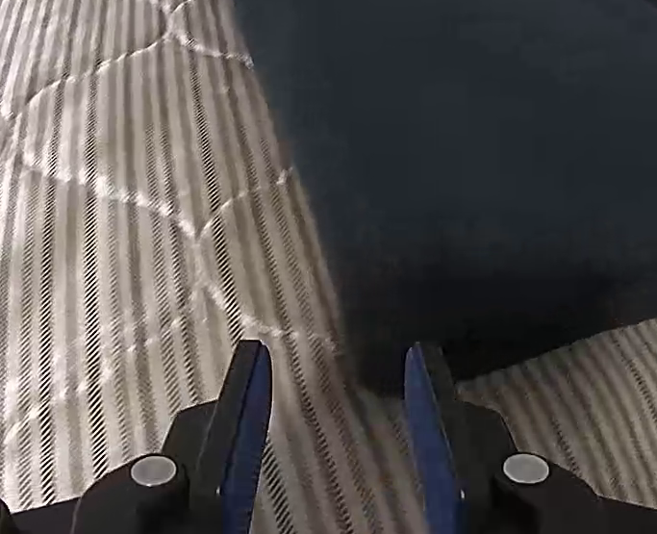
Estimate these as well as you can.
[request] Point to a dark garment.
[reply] (501, 108)
